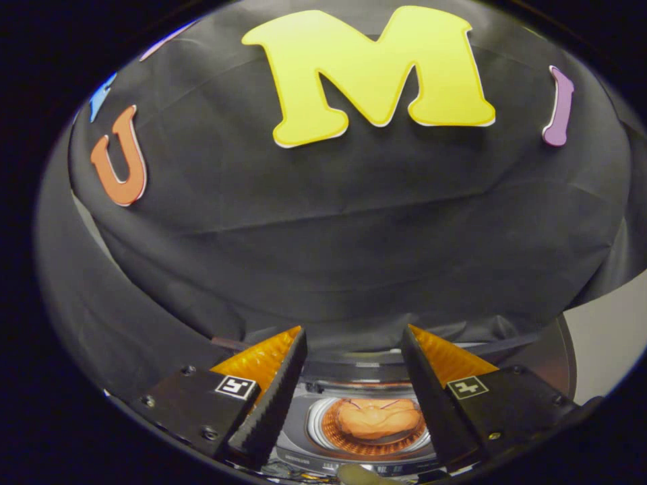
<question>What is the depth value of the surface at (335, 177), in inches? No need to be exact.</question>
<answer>The camera is 15 in from the surface at (335, 177).</answer>
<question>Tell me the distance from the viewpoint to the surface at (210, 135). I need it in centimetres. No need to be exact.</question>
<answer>The depth is 32 cm.</answer>
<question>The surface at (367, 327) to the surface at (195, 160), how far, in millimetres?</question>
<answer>About 932 mm.</answer>
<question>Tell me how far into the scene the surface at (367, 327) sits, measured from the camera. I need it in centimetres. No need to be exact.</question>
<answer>It's roughly 88 cm from the lens.</answer>
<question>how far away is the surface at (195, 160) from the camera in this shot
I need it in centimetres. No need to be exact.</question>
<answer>The depth is 36 cm.</answer>
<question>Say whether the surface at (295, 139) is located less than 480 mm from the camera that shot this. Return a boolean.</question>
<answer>true</answer>
